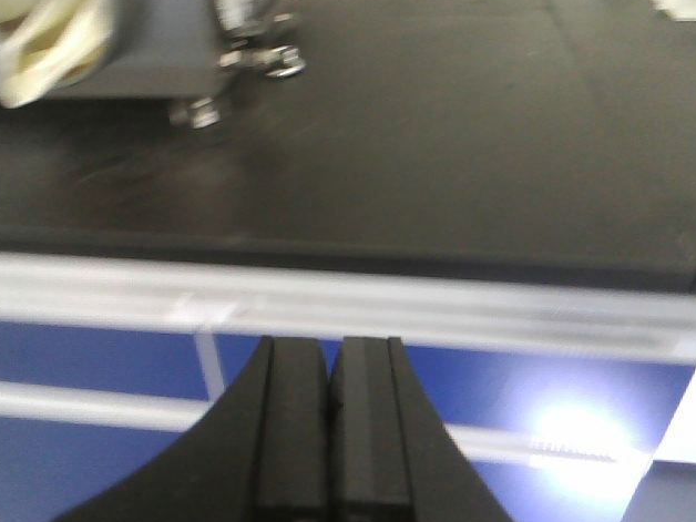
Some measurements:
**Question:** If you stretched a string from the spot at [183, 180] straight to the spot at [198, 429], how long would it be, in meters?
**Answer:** 0.388 m

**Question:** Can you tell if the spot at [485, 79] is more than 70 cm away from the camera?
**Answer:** No

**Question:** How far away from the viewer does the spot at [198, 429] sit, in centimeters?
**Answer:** 8.2 cm

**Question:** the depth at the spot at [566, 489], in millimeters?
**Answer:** 567 mm

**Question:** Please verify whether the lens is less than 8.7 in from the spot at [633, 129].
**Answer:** No

